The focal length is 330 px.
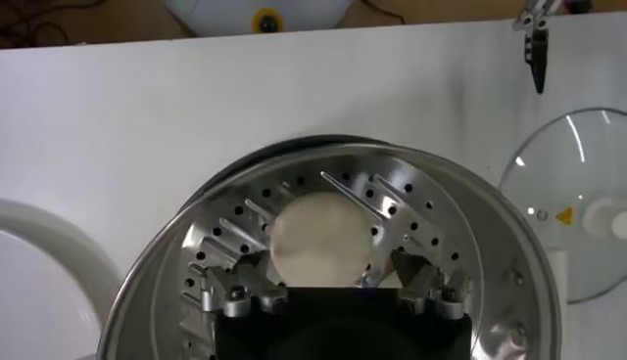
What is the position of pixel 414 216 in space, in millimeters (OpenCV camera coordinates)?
(82, 28, 272)

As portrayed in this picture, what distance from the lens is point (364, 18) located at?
1063 millimetres

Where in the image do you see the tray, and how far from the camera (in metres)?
(431,220), 0.275 metres

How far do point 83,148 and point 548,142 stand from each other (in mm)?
595

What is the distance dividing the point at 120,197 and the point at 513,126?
0.512 meters

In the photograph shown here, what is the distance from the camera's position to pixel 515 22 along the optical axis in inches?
13.73

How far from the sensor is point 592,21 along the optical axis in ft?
1.481

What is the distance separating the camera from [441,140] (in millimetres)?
430

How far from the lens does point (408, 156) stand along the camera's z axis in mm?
188

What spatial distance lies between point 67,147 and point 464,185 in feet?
1.307

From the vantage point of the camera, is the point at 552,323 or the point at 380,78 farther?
the point at 380,78

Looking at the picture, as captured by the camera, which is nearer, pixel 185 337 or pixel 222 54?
pixel 185 337

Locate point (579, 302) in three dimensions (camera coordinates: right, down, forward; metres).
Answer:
(0.430, 0.195, 0.527)

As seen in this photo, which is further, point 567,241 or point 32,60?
point 567,241

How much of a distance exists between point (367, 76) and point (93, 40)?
0.861 m

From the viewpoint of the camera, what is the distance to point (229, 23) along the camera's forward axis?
810mm

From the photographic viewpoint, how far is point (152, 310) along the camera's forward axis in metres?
0.234

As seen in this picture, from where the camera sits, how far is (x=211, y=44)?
368 millimetres
